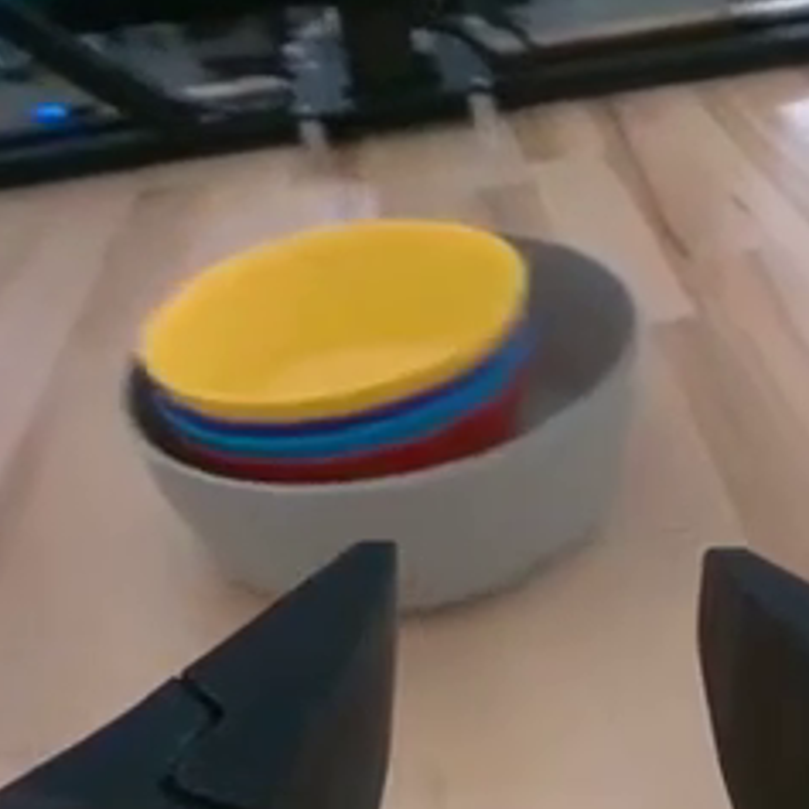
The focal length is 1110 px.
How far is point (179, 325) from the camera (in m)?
0.342
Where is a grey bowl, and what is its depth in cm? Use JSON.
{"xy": [486, 513], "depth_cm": 28.5}
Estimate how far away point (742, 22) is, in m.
0.760
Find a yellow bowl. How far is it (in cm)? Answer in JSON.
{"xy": [349, 315], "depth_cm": 38.0}
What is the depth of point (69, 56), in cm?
69.4
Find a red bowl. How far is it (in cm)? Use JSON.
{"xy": [486, 424], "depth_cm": 30.2}
